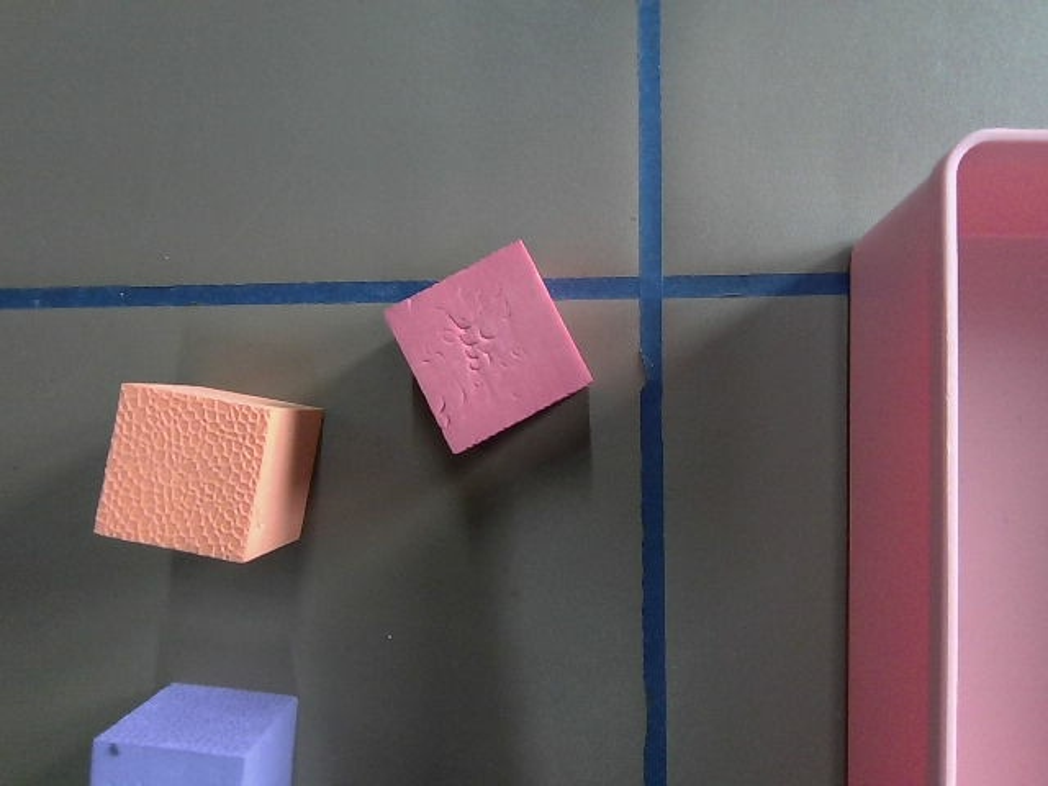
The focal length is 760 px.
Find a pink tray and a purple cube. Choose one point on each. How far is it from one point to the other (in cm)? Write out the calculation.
Pink tray: pixel (917, 493), depth: about 25.8 cm
Purple cube: pixel (198, 739), depth: about 30.0 cm
Offset across the image: about 28.3 cm
Depth offset = 30.0 - 25.8 = 4.2 cm
Total distance = sqrt(offset across the image^2 + depth offset^2) = sqrt(28.3^2 + 4.2^2) = 28.6 cm
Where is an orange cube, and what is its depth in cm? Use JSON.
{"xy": [205, 467], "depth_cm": 28.9}
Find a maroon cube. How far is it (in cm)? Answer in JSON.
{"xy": [488, 344], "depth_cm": 28.7}
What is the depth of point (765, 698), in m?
0.336
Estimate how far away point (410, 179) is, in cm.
34.9
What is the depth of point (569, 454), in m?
0.343
